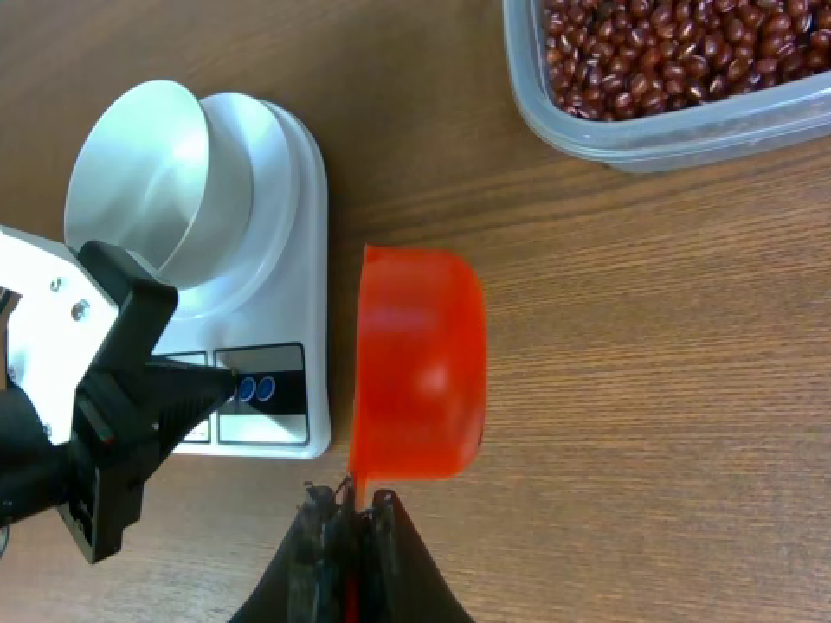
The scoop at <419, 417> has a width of 0.9 inches.
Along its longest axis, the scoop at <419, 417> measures 1.7 inches.
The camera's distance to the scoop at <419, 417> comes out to 3.8 inches.
